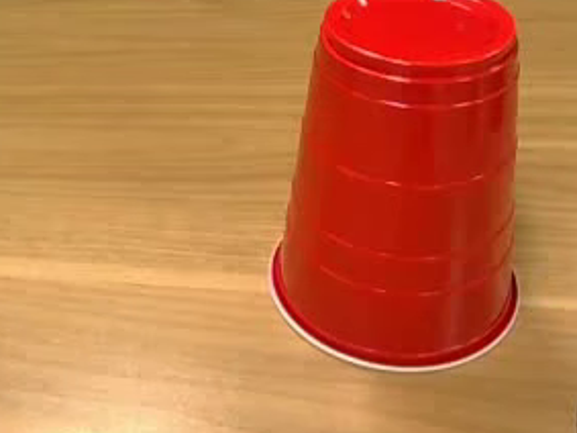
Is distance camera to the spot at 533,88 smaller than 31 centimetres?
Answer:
No
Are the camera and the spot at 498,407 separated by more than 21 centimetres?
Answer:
Yes
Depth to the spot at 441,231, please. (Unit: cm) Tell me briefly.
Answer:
The spot at 441,231 is at a depth of 26.1 centimetres.
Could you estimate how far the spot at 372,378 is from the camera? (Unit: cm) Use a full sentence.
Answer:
Relative to the camera, the spot at 372,378 sits at a depth of 29.0 centimetres.
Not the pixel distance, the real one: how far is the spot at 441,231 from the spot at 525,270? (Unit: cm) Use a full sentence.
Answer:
Measured in 3D, the distance from the spot at 441,231 to the spot at 525,270 is 8.8 centimetres.
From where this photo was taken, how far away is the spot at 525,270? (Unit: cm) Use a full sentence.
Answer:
Along the camera's viewing axis, the spot at 525,270 is 33.4 centimetres out.
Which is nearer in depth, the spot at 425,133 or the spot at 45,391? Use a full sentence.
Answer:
Between the spot at 425,133 and the spot at 45,391, the lens is nearest to the spot at 425,133.
